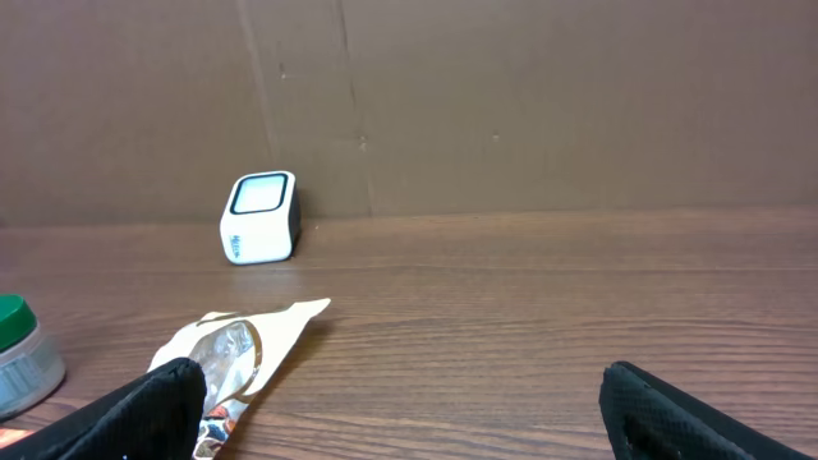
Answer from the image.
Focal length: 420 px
> In this image, how far are the gripper's fingertips from the packet at (x=237, y=344), in cm? Tell me briefly.
Close to 28.4 centimetres.
> Along the direction of approach, how far does the jar at (x=32, y=366) lie ahead of the tips, in cm? Tell me briefly.
Still 18.8 centimetres.
> The jar at (x=32, y=366), left of the hand or right of it? Tell me briefly.
Going by the photo, left.
